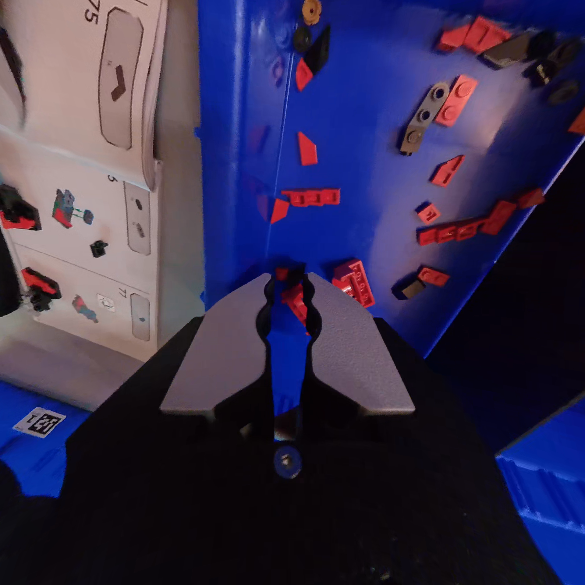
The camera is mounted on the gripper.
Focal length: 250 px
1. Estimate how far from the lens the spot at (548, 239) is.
That's 0.108 m.
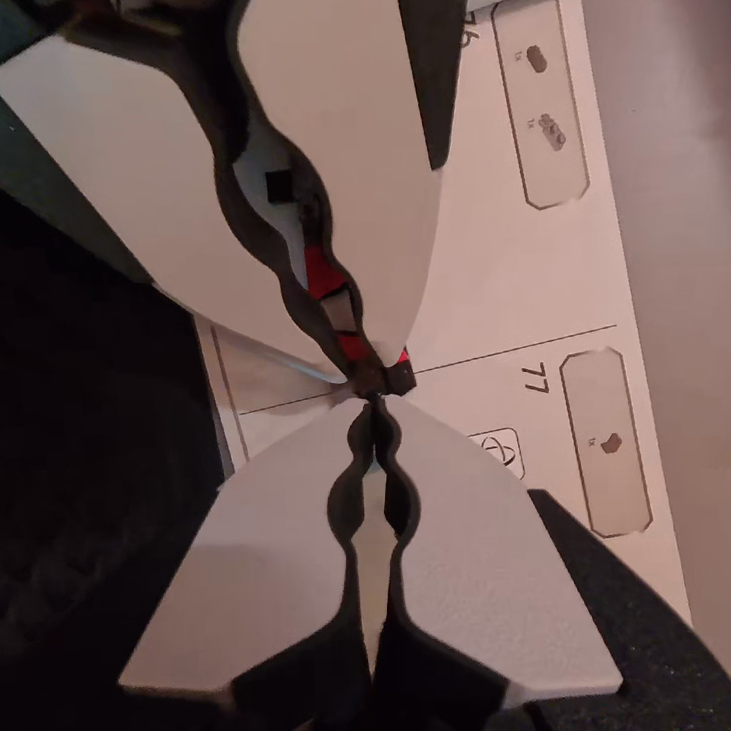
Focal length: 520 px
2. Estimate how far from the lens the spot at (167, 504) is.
That's 0.153 m.
